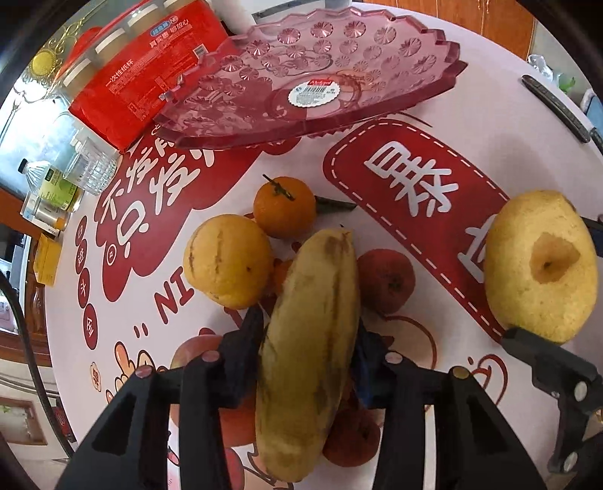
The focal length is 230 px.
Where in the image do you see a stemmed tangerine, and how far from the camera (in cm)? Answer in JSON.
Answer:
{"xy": [285, 207], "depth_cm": 12.7}

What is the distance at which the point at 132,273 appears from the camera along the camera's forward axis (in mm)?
196

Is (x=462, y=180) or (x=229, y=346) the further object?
(x=462, y=180)

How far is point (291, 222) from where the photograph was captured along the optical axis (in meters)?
0.133

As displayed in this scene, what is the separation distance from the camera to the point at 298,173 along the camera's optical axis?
17.2 cm

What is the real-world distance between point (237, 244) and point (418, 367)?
9.8 centimetres

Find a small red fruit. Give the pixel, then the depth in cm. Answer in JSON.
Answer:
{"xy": [386, 280], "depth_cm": 10.6}

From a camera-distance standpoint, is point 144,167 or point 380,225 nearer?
point 380,225

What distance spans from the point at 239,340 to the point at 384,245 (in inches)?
3.99

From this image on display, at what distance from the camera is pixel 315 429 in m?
0.069

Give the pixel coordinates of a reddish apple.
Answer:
[188, 354]

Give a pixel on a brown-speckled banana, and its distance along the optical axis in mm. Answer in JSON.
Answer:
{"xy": [312, 346], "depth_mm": 74}

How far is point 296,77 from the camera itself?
215mm

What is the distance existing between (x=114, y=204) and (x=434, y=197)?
14.96 inches

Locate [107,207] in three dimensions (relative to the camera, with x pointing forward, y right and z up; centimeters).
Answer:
(25.9, -29.6, 7.4)

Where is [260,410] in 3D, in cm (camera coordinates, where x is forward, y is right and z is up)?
(7.5, -1.5, -6.0)

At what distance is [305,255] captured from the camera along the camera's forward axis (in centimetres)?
9.0

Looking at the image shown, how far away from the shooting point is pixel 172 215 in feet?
0.654

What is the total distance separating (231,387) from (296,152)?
173mm

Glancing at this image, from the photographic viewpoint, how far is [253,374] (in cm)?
8.0

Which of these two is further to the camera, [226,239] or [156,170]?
[156,170]
